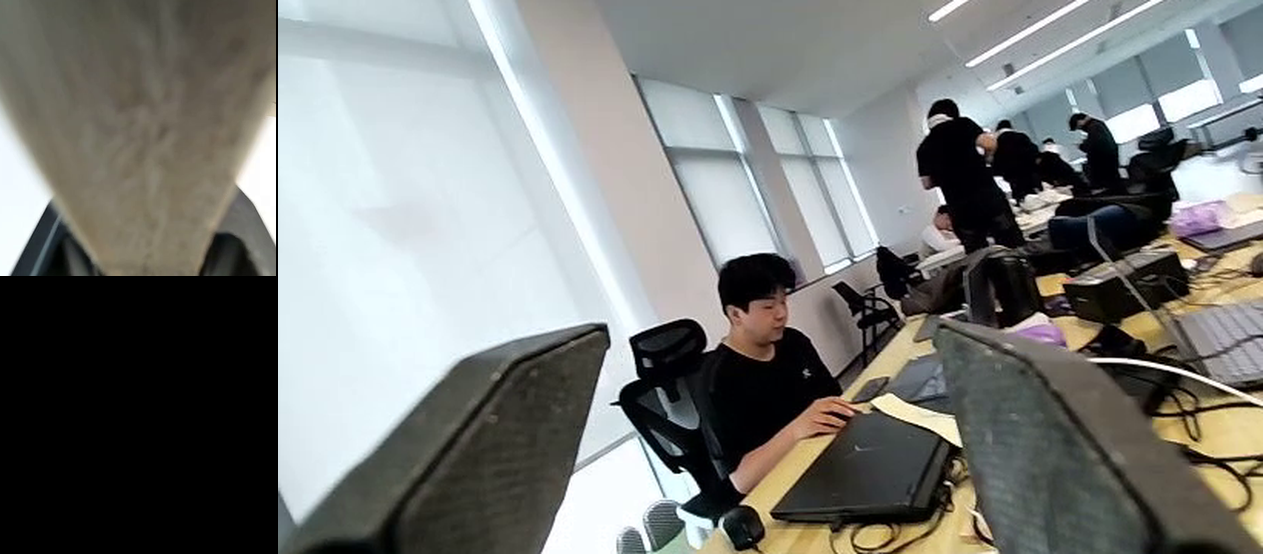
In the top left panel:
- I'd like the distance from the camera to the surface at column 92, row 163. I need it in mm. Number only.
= 48
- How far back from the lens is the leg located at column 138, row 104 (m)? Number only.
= 0.041
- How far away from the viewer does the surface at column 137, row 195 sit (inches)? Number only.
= 2.0
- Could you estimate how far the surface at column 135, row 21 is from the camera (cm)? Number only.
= 3.5
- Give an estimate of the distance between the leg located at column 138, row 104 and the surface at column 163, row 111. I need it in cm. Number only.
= 0.5
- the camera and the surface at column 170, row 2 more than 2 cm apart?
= Yes.
